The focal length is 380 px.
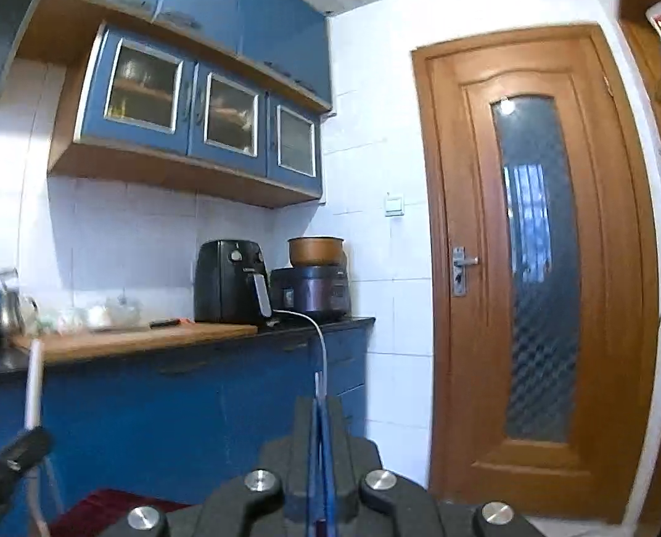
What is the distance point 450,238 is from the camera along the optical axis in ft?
4.51

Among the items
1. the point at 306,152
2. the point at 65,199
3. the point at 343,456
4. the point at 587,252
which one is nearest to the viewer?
the point at 343,456

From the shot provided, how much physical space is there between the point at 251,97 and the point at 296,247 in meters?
0.63

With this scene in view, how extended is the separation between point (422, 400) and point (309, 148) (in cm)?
116.9

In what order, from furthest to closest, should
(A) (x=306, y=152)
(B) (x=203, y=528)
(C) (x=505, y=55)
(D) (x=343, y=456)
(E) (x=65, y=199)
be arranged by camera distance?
(A) (x=306, y=152) > (C) (x=505, y=55) > (E) (x=65, y=199) > (D) (x=343, y=456) > (B) (x=203, y=528)

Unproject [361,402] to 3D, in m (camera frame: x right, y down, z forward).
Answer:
(0.131, 0.549, 1.483)

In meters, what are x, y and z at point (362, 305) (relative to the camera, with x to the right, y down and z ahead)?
(0.133, 0.154, 1.577)

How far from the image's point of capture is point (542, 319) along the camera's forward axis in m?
1.18

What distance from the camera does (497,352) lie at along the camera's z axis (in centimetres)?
125.5

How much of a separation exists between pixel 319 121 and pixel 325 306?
2.935 feet

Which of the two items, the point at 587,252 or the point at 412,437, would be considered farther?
the point at 412,437

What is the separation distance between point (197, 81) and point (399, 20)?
1033 mm

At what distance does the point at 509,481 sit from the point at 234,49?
1.89 metres

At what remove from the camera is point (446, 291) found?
1.38m

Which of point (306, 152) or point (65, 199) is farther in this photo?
point (306, 152)

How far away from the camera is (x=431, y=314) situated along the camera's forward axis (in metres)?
1.41

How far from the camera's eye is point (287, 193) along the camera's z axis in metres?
1.57

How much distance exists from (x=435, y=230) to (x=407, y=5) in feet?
3.75

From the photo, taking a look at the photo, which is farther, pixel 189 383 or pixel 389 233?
pixel 389 233

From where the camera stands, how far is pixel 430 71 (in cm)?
143.1

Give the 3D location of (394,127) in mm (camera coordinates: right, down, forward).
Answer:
(272, -602, 1521)

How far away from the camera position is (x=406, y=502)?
67 millimetres

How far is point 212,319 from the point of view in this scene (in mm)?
1188
